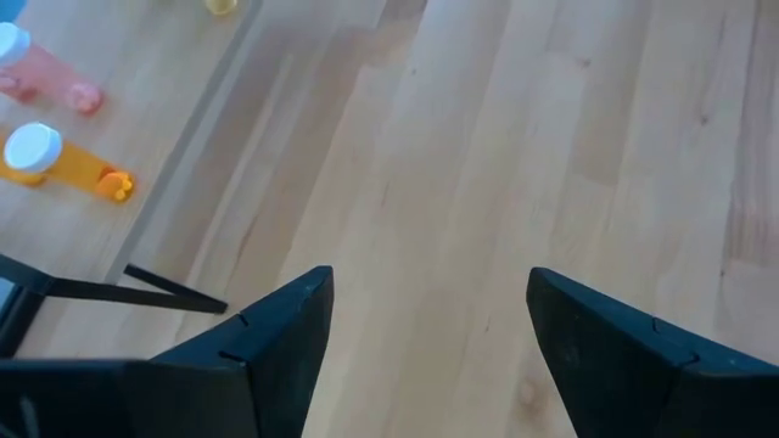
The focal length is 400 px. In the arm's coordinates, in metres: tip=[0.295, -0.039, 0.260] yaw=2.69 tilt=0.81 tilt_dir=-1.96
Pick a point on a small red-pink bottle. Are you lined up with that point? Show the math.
Small red-pink bottle: at (33, 71)
Spot straight below the gripper: (427, 376)
Gap right in the picture: about -0.239 m
Gap up in the picture: about 0.163 m
Picture right, in the arm's axes = (cos(yaw), sin(yaw)) = (cos(2.69), sin(2.69)) = (-0.900, 0.436)
Picture up, in the arm's axes = (-sin(yaw), cos(yaw)) = (-0.436, -0.900)
Move = gap right * picture right + gap up * picture up = -0.239 * (-0.900, 0.436) + 0.163 * (-0.436, -0.900) = (0.144, -0.251) m
New position = tip + move = (0.295, -0.039) + (0.144, -0.251) = (0.439, -0.290) m
Length of the move = sqrt(0.144^2 + (-0.251)^2) = 0.289 m
Lined up (within 0.02 m)? 0.289 >= 0.02, so no
